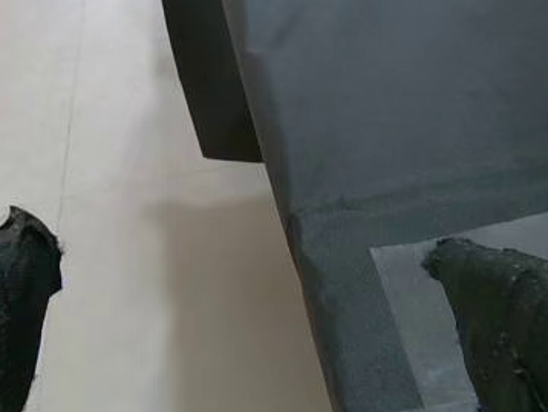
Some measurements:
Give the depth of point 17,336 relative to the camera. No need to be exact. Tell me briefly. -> Around 8 cm.
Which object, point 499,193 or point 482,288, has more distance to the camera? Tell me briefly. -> Point 499,193 lies farther out.
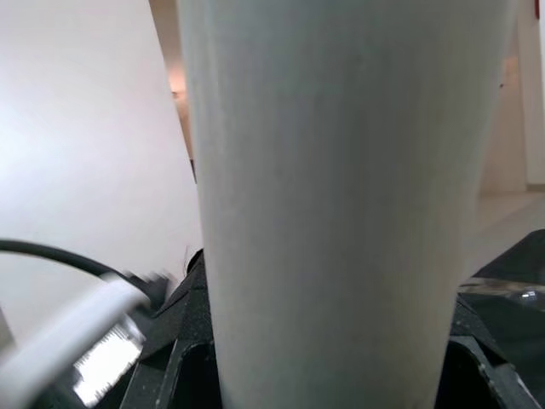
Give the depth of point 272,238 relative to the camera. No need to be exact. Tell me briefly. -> Around 5 cm.
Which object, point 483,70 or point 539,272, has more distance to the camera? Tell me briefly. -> Point 539,272 lies farther out.
